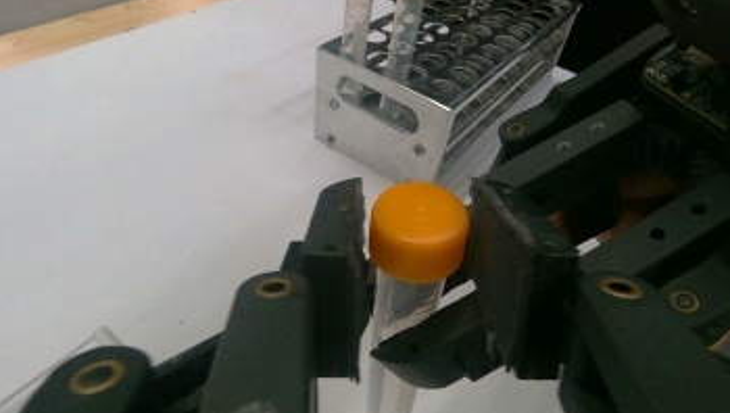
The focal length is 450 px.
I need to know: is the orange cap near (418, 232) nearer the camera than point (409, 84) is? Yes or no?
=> yes
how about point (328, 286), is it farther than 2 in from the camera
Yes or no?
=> yes
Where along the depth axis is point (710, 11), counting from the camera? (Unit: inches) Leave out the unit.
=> 3.4
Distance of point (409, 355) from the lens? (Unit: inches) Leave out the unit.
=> 4.2
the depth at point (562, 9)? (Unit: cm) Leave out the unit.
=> 38.8
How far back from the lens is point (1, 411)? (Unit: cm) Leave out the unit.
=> 19.2
